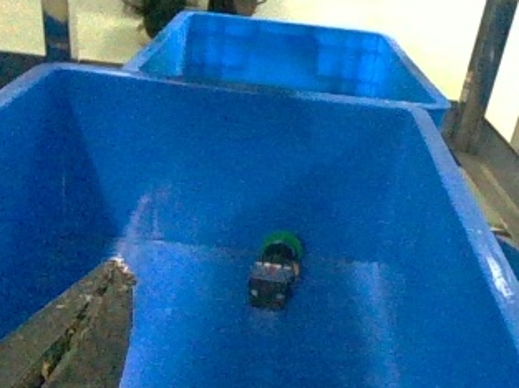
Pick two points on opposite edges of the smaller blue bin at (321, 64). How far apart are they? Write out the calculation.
Physical size ≈ 35.2 cm
Edge pixels: (158, 36), (430, 83)
Size in pixels = √((430 − 158)² + (83 − 36)²) = 276 px
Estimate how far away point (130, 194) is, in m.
0.645
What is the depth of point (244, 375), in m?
0.514
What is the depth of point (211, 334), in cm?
55.1
